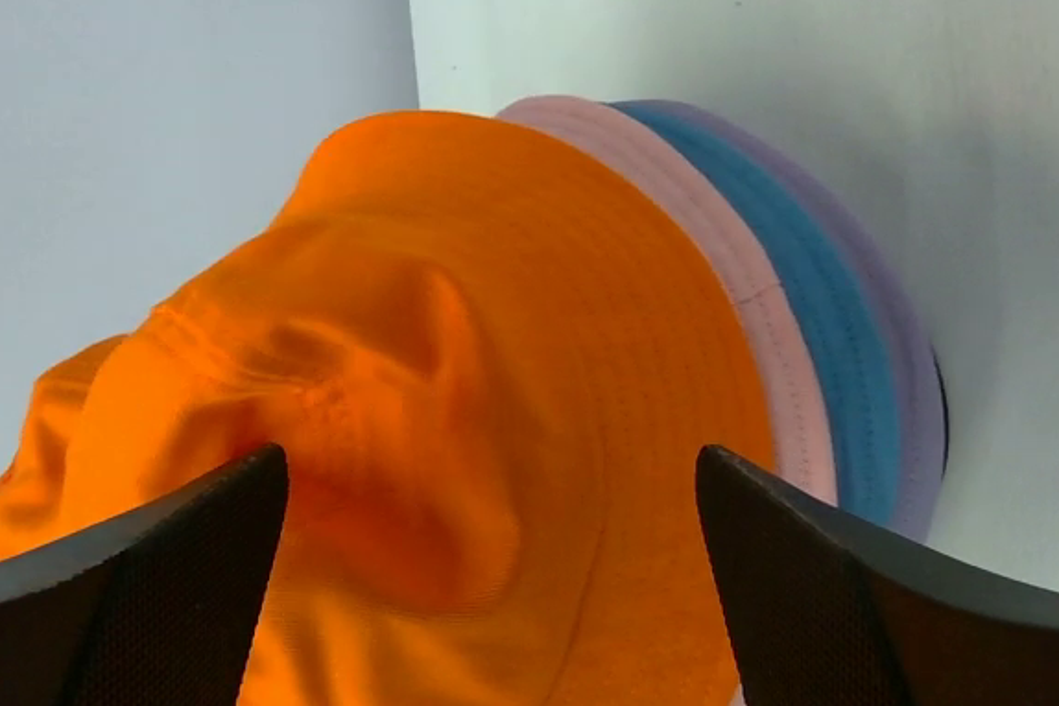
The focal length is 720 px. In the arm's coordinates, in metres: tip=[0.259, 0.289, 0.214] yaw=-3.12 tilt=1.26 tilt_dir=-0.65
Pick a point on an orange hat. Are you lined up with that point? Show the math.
Orange hat: pixel (456, 487)
Where the gripper would land if it went straight down: (756, 420)
Gap right in the image ≈ -0.010 m
Gap up in the image ≈ -0.009 m
Image right, in the arm's axes = (cos(yaw), sin(yaw)) = (cos(-3.12), sin(-3.12)) = (-1.000, -0.022)
Image up, in the arm's axes = (-sin(yaw), cos(yaw)) = (0.022, -1.000)
Move = gap right × image right + gap up × image up = -0.010 × (-1.000, -0.022) + (-0.009) × (0.022, -1.000) = (0.010, 0.009) m
Goal = tip + move = (0.259, 0.289) + (0.010, 0.009) = (0.269, 0.298) m
Distance to move = √(0.010² + 0.009²) = 0.013 m
Lined up (within 0.02 m)? 0.013 < 0.02, so yes
